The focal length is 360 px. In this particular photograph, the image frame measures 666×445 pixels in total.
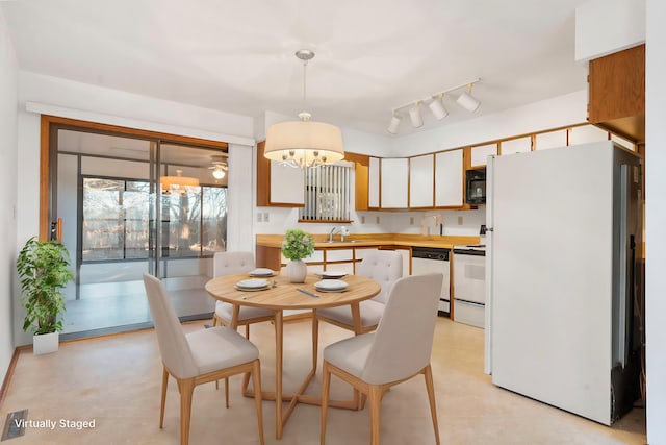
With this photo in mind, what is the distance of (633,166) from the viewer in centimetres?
230

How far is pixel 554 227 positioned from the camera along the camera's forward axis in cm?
230

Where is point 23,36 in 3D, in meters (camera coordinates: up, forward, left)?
(1.36, 2.66, 2.27)

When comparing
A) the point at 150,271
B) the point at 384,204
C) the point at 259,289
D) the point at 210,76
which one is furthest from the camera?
the point at 384,204

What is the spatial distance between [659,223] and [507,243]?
879 mm

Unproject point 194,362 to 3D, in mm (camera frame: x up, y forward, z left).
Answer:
(-662, 1722, 660)

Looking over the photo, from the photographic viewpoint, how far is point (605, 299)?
2100mm

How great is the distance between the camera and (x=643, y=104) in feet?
6.70

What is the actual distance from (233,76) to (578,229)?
297 cm

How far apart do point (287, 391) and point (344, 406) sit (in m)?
0.46

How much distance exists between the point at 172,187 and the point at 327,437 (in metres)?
3.20

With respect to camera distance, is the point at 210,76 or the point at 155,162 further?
the point at 155,162

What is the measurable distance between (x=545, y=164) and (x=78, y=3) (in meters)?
3.11

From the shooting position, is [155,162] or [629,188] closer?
[629,188]

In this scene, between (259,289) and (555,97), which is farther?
(555,97)

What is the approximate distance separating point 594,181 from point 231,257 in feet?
8.85

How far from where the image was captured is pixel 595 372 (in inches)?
83.4

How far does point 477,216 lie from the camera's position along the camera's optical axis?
4.67 m

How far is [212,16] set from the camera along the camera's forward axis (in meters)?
2.36

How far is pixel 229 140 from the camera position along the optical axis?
14.1 ft

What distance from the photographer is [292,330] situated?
12.5 feet

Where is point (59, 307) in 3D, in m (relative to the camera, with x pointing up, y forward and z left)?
(-0.74, 3.15, 2.37)

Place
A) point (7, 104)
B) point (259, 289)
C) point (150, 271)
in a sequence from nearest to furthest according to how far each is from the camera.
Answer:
1. point (259, 289)
2. point (7, 104)
3. point (150, 271)
